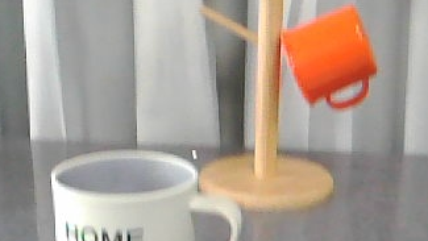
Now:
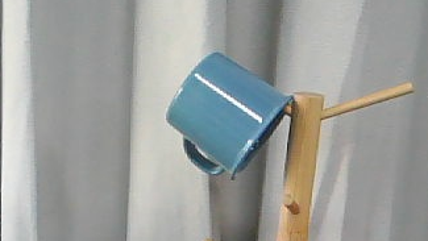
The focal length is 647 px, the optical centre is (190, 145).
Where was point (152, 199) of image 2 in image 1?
[154, 18]
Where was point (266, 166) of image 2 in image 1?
out of view
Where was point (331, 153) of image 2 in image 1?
out of view
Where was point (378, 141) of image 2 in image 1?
out of view
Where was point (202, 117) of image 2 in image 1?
out of view
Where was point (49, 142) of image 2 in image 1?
out of view
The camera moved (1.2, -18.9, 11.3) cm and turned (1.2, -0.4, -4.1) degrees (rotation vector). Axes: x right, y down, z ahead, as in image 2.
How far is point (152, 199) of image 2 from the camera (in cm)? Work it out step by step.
Match in image 1: (154, 18)
Lens distortion: small
Without the rotation = (154, 18) rotated by (-1.2, 0.4, 4.1) degrees = (167, 30)
Disparity in y = 30 - 199 = -169 px
Pixels from centre = 30 - 145 = -115 px
Depth = (focal length · move down - pixels from centre · move ahead) / disparity = (647 · (-18.9) - (-115) · 11.3) / (-169) = (-12228.3 - (-1299.5)) / (-169) = -10928.8 / (-169) = 64.7 cm
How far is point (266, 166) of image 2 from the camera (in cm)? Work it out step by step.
Match in image 1: out of view, so can't triangulate
Depth ≈ 61.7 cm
